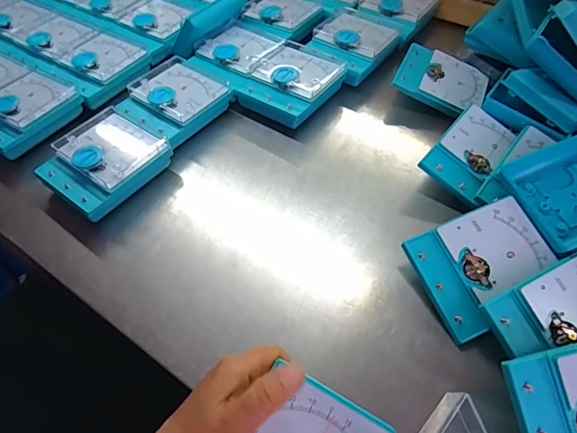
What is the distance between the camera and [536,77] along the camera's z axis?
0.455 meters

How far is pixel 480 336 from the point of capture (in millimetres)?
339

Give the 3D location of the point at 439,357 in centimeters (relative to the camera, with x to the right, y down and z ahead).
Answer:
(12.5, 11.6, 33.8)

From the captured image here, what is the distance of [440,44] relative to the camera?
0.646 meters

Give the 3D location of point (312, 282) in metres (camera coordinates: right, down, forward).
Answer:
(0.022, 0.062, 0.384)

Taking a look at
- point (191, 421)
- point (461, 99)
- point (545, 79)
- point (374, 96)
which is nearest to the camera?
point (191, 421)

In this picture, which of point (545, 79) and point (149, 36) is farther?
point (149, 36)

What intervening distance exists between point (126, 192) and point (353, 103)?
32.1cm

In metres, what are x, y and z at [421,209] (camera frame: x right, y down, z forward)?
(0.142, -0.008, 0.435)

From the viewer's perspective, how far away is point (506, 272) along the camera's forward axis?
0.352 m

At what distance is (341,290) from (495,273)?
13.3 cm

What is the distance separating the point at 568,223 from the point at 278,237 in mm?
267

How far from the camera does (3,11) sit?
0.636m

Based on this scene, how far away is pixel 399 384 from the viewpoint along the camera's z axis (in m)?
0.330

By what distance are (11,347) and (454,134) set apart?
61.13 inches

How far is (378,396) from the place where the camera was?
325mm

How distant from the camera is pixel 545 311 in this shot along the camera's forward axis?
0.323m

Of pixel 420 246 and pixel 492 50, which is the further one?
pixel 492 50

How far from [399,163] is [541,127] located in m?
0.149

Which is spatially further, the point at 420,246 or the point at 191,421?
the point at 420,246

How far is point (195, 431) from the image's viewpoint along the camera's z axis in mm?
246

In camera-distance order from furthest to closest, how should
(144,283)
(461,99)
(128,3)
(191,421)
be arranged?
(128,3) → (461,99) → (144,283) → (191,421)

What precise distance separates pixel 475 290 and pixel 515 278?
0.036 metres
